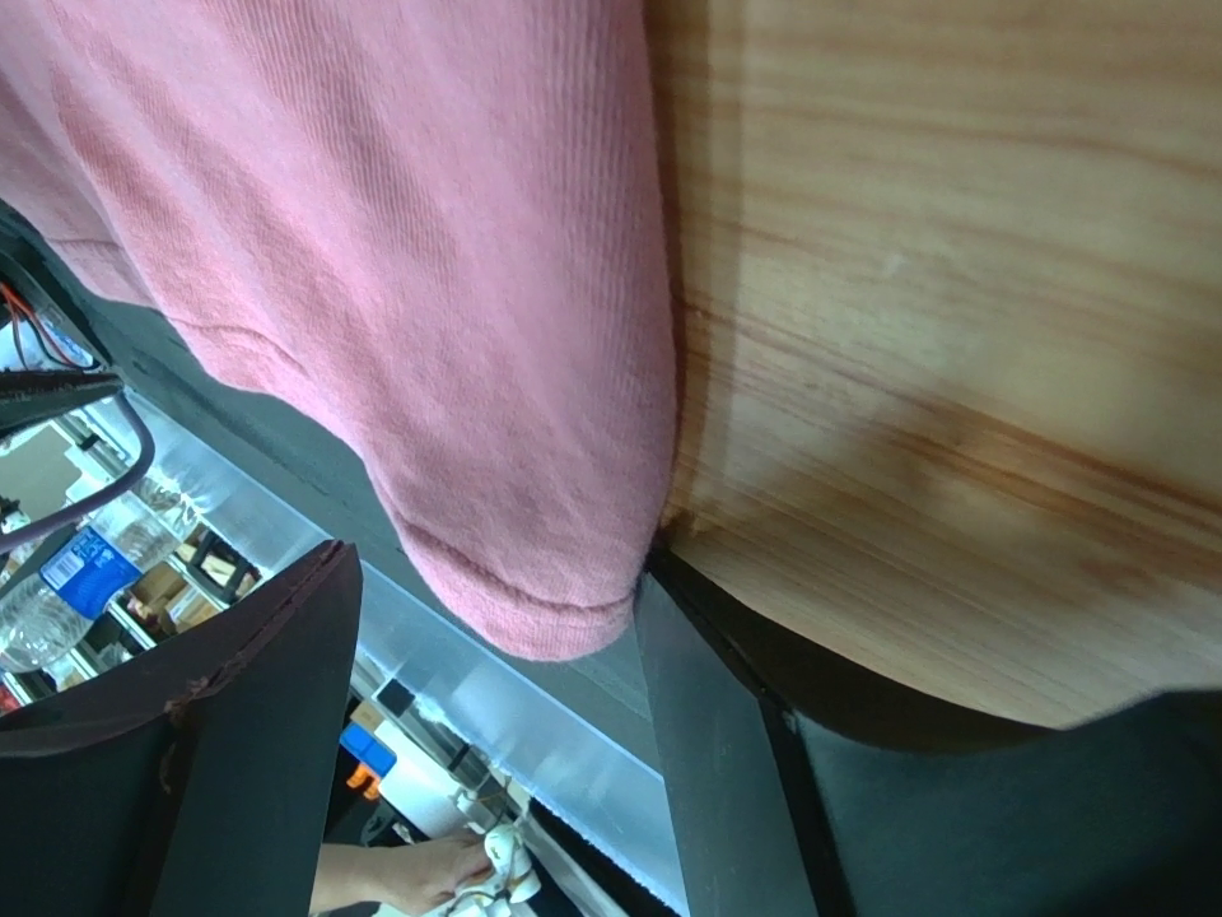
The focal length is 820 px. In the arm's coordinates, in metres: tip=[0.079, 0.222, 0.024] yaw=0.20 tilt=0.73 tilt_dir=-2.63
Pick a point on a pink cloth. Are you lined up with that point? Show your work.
Pink cloth: at (341, 176)
Going straight down, the gripper lands at: (495, 550)
Gap right in the image: about -0.029 m
Gap up in the image: about 0.066 m
Image right, in the arm's axes = (cos(yaw), sin(yaw)) = (cos(0.20), sin(0.20)) = (0.980, 0.199)
Image up, in the arm's axes = (-sin(yaw), cos(yaw)) = (-0.199, 0.980)
Move = gap right * image right + gap up * image up = -0.029 * (0.980, 0.199) + 0.066 * (-0.199, 0.980) = (-0.042, 0.059) m
Goal = tip + move = (0.079, 0.222) + (-0.042, 0.059) = (0.037, 0.281) m
Length of the move = sqrt((-0.042)^2 + 0.059^2) = 0.072 m
Lined up (within 0.02 m)? 0.072 >= 0.02, so no
